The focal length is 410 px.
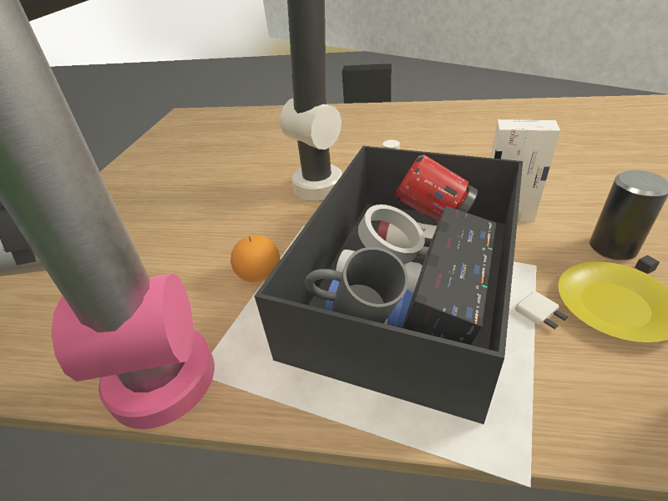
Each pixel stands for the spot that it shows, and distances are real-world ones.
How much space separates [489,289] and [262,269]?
1.089 feet

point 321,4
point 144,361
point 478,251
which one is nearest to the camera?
point 144,361

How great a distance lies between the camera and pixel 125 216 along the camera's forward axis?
82.6cm

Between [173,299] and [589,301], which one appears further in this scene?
[589,301]

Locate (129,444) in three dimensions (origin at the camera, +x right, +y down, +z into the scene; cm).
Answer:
(-62.7, 59.6, 125.0)

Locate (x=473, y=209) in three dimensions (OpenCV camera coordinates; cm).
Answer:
(24.1, -7.2, 70.6)

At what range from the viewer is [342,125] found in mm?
1089

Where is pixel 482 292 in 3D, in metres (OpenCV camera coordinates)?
(0.159, 0.045, 0.437)

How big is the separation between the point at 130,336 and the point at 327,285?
29.3cm

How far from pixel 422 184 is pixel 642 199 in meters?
0.290

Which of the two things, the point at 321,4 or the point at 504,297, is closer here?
the point at 504,297

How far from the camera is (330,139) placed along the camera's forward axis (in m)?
0.752

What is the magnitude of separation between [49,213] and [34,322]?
397 mm

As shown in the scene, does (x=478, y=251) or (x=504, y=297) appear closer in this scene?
(x=504, y=297)

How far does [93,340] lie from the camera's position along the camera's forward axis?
399 mm

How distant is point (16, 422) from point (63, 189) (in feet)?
1.200

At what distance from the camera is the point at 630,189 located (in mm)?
550

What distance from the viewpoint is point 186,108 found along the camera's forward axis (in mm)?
1289

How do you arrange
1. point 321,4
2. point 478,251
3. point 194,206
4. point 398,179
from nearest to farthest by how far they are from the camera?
point 478,251, point 321,4, point 398,179, point 194,206

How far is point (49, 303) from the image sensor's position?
646 millimetres

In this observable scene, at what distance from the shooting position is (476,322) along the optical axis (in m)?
0.404

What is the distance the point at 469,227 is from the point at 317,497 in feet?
3.034

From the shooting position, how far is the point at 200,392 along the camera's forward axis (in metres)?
0.483
